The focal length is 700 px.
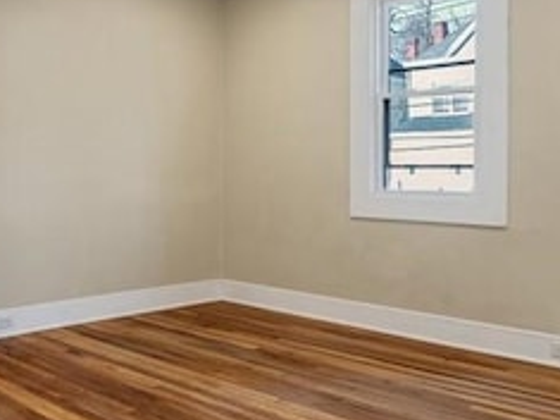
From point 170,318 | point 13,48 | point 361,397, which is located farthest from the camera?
point 170,318

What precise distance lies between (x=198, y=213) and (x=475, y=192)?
2.31m

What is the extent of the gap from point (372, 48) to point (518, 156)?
1.31m

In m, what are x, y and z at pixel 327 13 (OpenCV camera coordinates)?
(0.34, -1.54, 5.51)

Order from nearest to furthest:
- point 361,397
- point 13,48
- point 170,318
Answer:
point 361,397 → point 13,48 → point 170,318

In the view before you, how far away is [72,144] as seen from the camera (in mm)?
5046

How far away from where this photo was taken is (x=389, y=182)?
17.6ft

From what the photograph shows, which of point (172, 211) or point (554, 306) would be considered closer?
point (554, 306)

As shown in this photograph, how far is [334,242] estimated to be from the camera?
18.2ft

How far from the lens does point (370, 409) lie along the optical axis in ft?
11.8

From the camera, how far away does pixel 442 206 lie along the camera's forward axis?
5019 mm

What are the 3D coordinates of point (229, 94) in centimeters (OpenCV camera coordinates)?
(-48, -104, 619)

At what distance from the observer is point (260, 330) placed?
5.18m

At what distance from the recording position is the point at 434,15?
510 cm

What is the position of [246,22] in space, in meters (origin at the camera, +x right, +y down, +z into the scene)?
(-0.32, -1.64, 6.04)

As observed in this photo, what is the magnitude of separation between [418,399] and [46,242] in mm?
2723

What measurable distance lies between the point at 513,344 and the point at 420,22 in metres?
2.26

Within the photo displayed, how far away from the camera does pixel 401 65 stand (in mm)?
5270

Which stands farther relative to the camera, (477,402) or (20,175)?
(20,175)

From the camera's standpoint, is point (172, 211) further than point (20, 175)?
Yes

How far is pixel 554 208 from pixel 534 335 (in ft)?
2.57

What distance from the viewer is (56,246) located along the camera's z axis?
4955mm

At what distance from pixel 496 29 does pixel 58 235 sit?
10.8 ft
